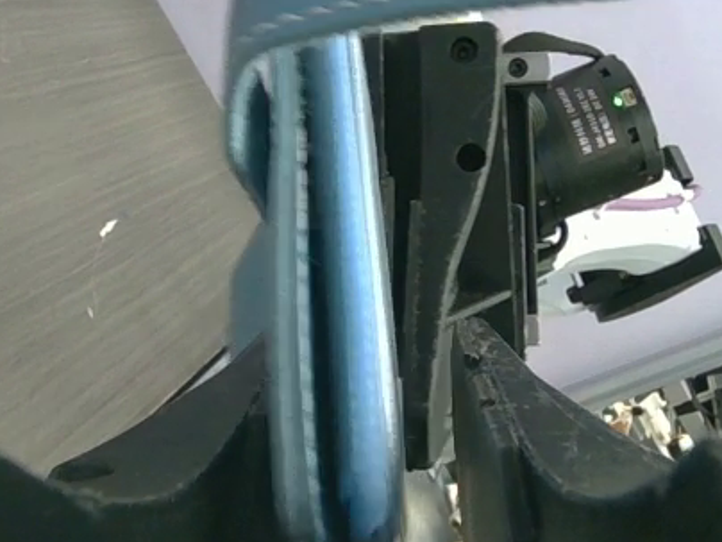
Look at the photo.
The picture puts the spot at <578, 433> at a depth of 8 centimeters.
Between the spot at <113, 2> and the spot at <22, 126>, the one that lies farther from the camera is the spot at <113, 2>.
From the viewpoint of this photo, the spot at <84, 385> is 60 centimeters away.
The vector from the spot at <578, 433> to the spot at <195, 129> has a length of 83 centimeters.
